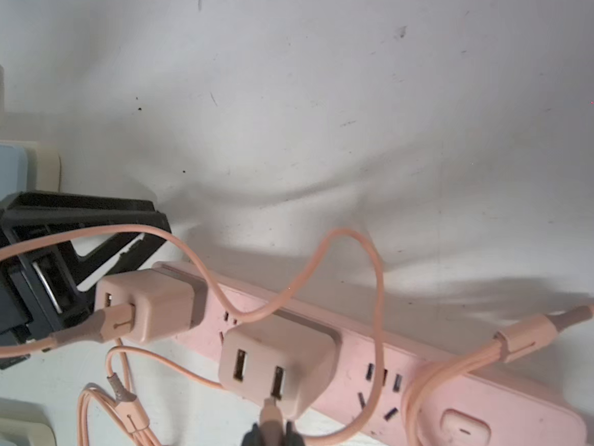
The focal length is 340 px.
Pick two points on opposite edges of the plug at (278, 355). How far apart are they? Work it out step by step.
Physical span ≈ 4.4 cm
Endpoints: (257, 402), (296, 317)
Span in the image = sqrt((296 - 257)^2 + (402 - 317)^2) = 94 px
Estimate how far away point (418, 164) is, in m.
0.18
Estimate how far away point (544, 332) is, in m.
0.14
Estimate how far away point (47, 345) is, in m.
0.15
